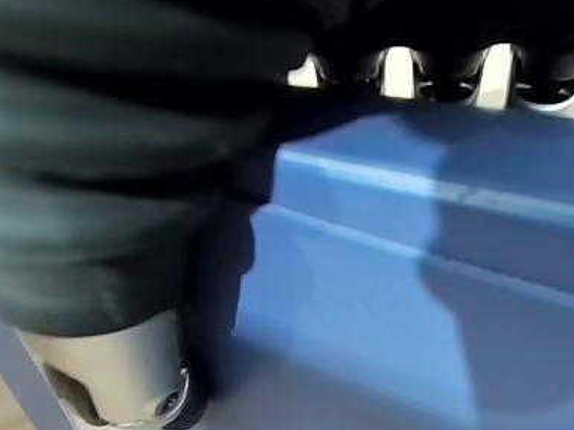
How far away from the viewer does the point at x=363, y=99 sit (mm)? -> That's 83 millimeters.
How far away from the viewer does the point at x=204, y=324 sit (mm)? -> That's 93 millimeters.
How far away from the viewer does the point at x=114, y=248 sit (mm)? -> That's 69 millimeters.
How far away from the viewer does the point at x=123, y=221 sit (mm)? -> That's 67 millimeters.
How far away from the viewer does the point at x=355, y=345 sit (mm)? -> That's 72 millimeters.
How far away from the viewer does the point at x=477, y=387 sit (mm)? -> That's 61 millimeters.
